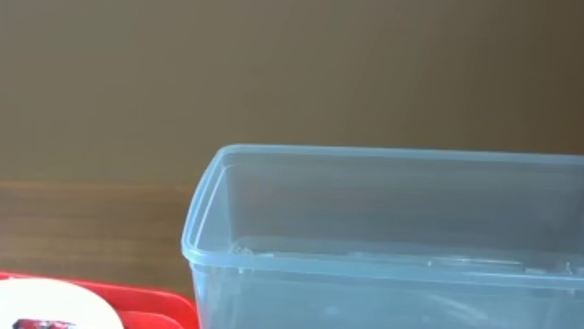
Input: The point at (147, 137) further away than the point at (274, 280)? (yes/no)
Output: Yes
Input: Give an estimate of the distance between the point at (161, 48) and the point at (352, 20). (in cm) Use a full sentence.
Output: Between the point at (161, 48) and the point at (352, 20), the distance is 20 centimetres.
Input: Need depth of the point at (265, 217) from the camera. (in cm) Use a full sentence.
Output: The point at (265, 217) is at a depth of 47 centimetres.
Input: The point at (54, 17) is how far from the point at (274, 280)? (in cm) Use a full sentence.
Output: The direct distance between the point at (274, 280) and the point at (54, 17) works out to 43 centimetres.
Input: Find the depth of the point at (244, 232). (in cm) Use a full sentence.
Output: The camera is separated from the point at (244, 232) by 48 centimetres.
Input: Find the depth of the point at (54, 17). (in cm) Use a full sentence.
Output: The distance from the camera to the point at (54, 17) is 55 centimetres.
Input: Say how far the point at (147, 137) is from the point at (244, 232). (in cm) Use a full sentence.
Output: Measured point to point, the point at (147, 137) and the point at (244, 232) are 20 centimetres apart.
Input: Camera-to-point at (352, 20) range? (in cm) Use a full sentence.
Output: The z-distance from the camera to the point at (352, 20) is 57 centimetres.
